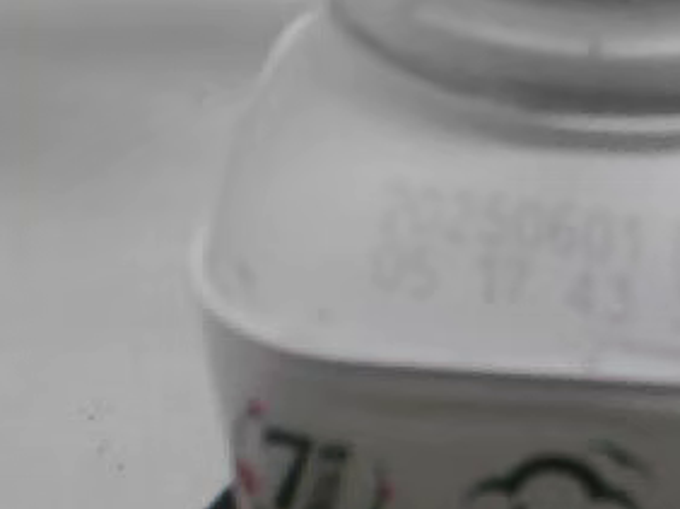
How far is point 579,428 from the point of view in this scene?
0.239 feet

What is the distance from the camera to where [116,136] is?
28.6 cm

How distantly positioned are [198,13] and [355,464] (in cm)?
27.8

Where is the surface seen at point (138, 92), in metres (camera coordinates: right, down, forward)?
(-0.050, -0.041, 0.304)

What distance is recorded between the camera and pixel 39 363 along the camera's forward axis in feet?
0.728

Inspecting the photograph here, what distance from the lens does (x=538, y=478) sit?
7.5 cm

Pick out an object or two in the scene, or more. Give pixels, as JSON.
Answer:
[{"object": "yili changqing bottle", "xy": [570, 336]}]

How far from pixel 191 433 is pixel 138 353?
2.4 cm

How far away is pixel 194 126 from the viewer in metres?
0.288

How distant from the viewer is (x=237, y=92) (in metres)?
0.302

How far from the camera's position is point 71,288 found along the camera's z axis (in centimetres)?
23.9

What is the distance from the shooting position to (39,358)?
0.223 m

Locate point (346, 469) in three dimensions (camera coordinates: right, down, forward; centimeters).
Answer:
(0.1, 1.3, 7.7)
